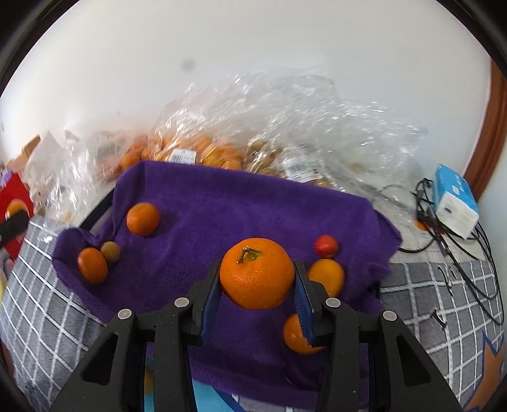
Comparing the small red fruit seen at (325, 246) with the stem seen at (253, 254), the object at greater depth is the small red fruit.
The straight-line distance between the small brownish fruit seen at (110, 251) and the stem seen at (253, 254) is 16.8 cm.
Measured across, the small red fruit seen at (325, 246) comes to 2.2 cm.
